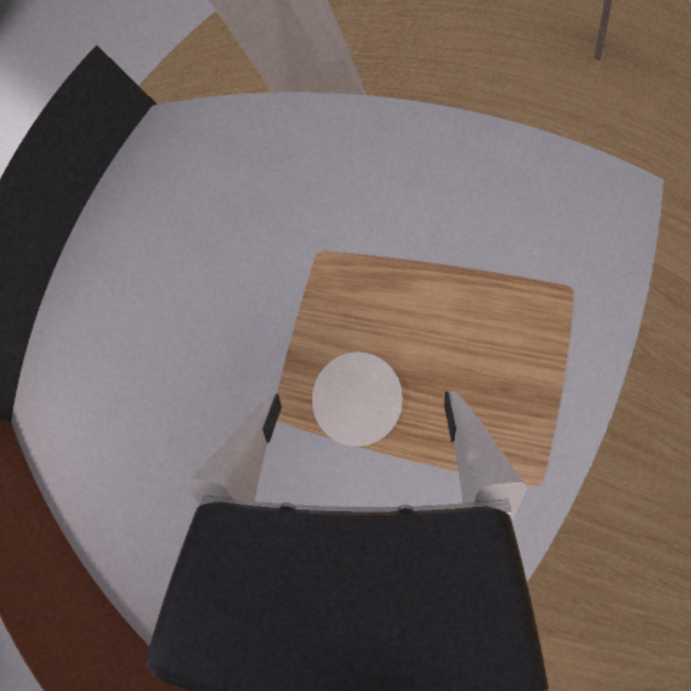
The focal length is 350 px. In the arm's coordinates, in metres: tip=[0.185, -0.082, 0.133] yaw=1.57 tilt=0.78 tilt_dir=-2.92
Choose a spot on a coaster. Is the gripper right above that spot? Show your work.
Coaster: pixel (357, 399)
Going straight down, the gripper lands at: (421, 411)
Gap right in the image: about -0.064 m
Gap up in the image: about 0.014 m
Image right, in the arm's axes = (cos(yaw), sin(yaw)) = (cos(1.57), sin(1.57)) = (0.001, 1.000)
Image up, in the arm's axes = (-sin(yaw), cos(yaw)) = (-1.000, 0.001)
Move = gap right * image right + gap up * image up = -0.064 * (0.001, 1.000) + 0.014 * (-1.000, 0.001) = (-0.014, -0.064) m
Goal = tip + move = (0.185, -0.082) + (-0.014, -0.064) = (0.171, -0.146) m
Distance to move = sqrt((-0.014)^2 + (-0.064)^2) = 0.066 m
Lined up (within 0.02 m)? 0.066 >= 0.02, so no
